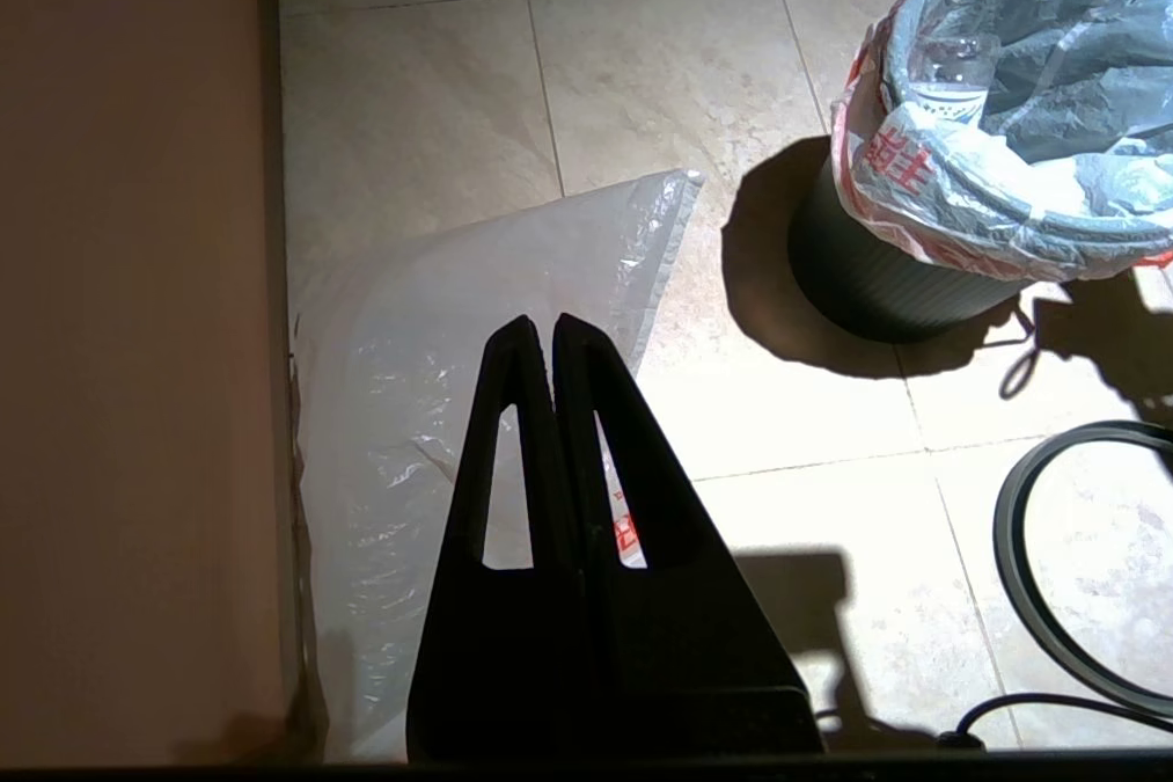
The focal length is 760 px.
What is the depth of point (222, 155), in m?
0.60
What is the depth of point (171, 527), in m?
0.39
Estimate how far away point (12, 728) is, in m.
0.24
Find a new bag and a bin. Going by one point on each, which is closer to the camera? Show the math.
New bag: pixel (444, 411), depth ~ 48.0 cm
Bin: pixel (855, 279), depth ~ 69.2 cm
Comparison: 48.0 < 69.2
Closer to the camera: new bag
